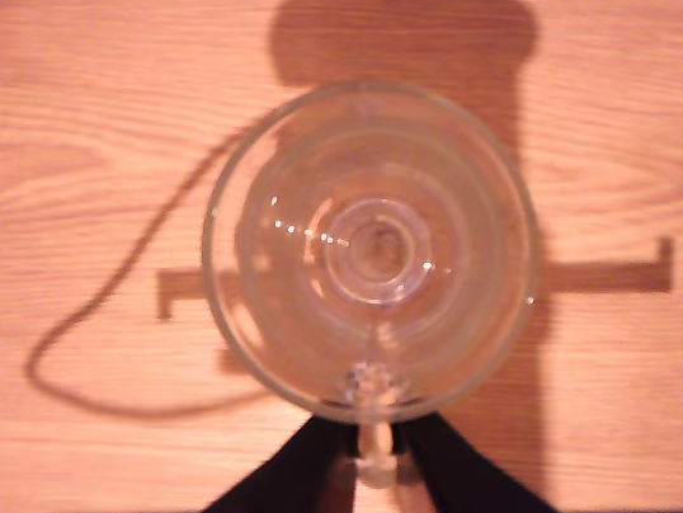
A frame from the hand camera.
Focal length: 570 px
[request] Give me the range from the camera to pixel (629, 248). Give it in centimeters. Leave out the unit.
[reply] 21.0
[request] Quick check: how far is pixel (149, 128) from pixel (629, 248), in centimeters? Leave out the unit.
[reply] 18.7
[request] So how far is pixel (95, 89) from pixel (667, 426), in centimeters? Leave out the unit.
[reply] 25.1
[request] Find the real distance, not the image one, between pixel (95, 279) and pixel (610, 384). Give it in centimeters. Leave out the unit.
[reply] 20.0
